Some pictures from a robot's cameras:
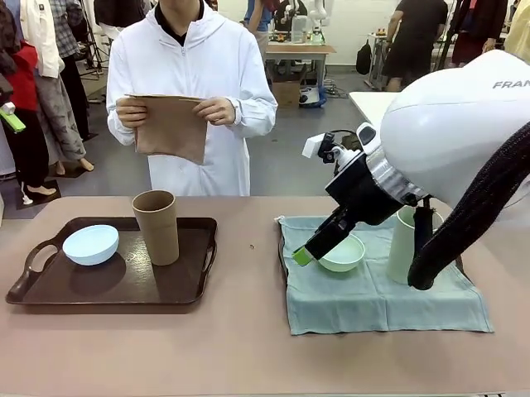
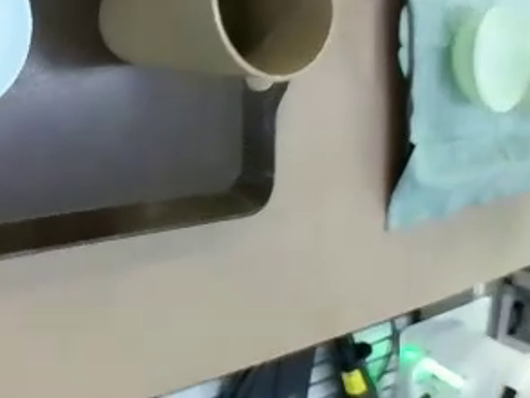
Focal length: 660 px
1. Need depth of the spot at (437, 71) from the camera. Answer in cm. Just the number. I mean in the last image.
68.5
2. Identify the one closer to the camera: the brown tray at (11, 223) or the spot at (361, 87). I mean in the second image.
brown tray at (11, 223)
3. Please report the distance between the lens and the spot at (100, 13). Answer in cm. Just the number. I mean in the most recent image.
46.6
